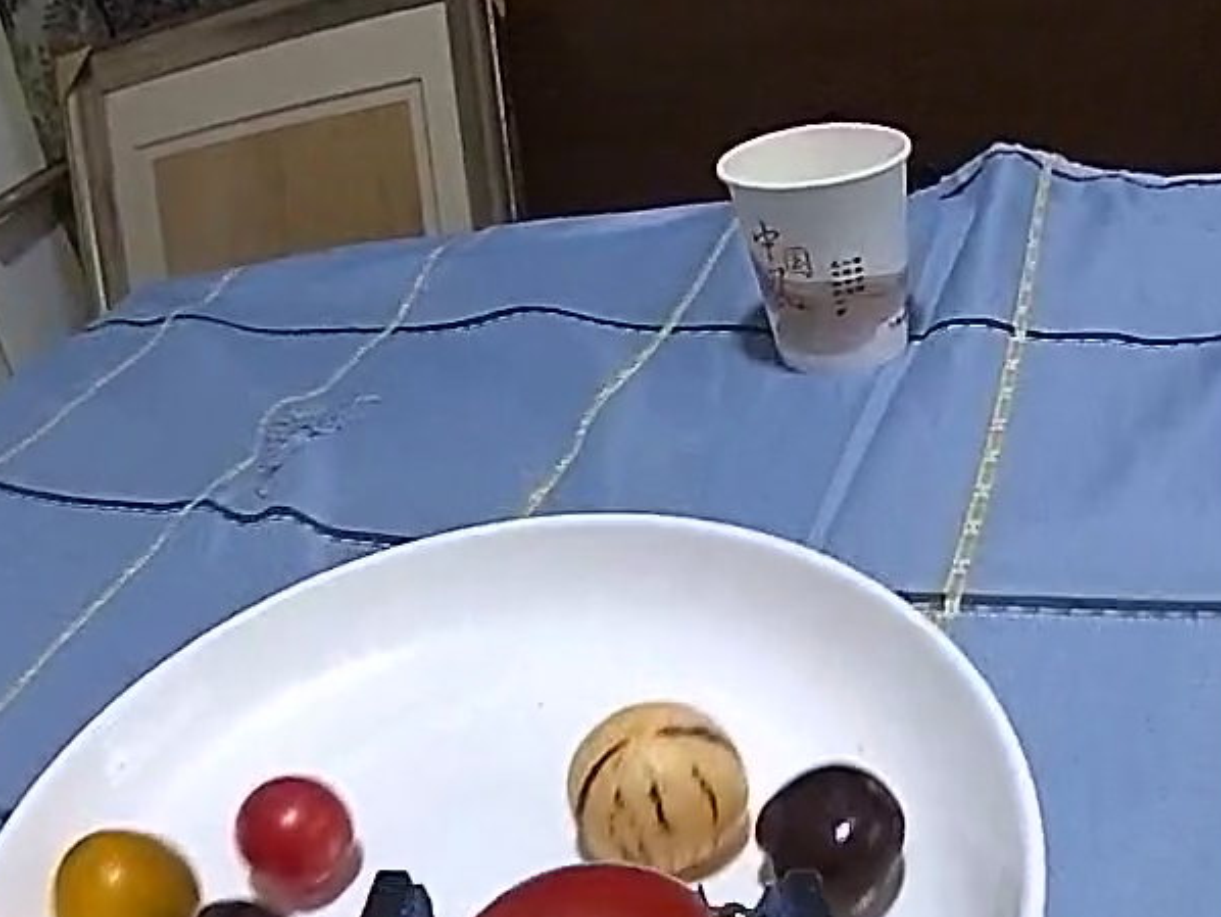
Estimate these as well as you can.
Give your best guess for how wide the paper cup is.
A. 6.0 centimetres
B. 2.7 centimetres
A
Which is further into the scene, the white oval plate or the small red fruit at (292, 826)?
A. the white oval plate
B. the small red fruit
A
Can you estimate how far the paper cup at (825, 190) is from the white oval plate at (442, 679)?
A. 42.9 centimetres
B. 21.9 centimetres
B
